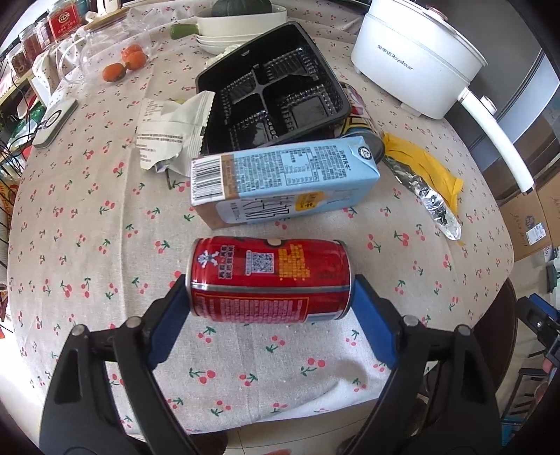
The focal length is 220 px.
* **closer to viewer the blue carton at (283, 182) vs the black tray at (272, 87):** the blue carton
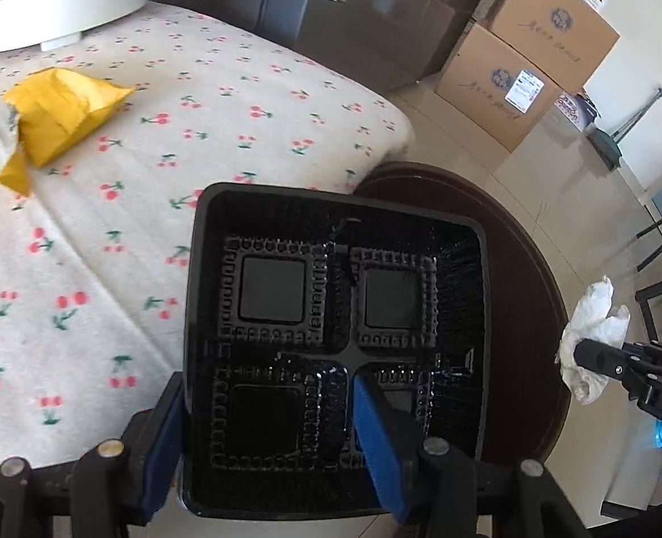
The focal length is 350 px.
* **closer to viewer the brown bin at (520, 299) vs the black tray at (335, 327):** the black tray
